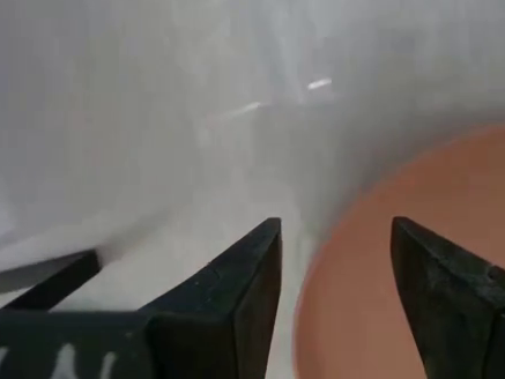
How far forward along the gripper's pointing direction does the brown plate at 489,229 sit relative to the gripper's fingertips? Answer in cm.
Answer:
2.9
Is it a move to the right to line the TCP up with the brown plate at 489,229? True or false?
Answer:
true
